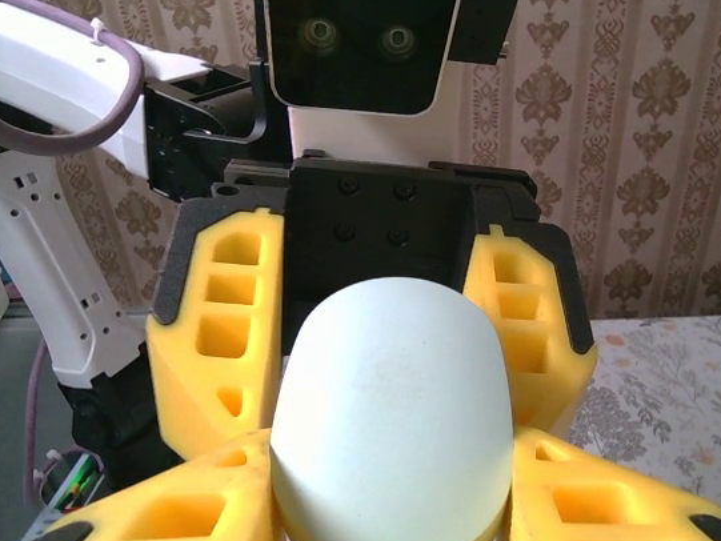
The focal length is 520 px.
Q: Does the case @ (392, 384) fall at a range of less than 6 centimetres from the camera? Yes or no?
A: no
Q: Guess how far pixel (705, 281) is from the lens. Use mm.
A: 735 millimetres from the camera.
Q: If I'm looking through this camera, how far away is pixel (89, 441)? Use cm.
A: Roughly 48 centimetres from the viewpoint.
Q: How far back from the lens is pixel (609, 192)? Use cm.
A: Depth: 69 centimetres.
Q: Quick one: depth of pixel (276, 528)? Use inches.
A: That's 3 inches.
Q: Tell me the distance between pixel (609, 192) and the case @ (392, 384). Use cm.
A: Around 70 centimetres.
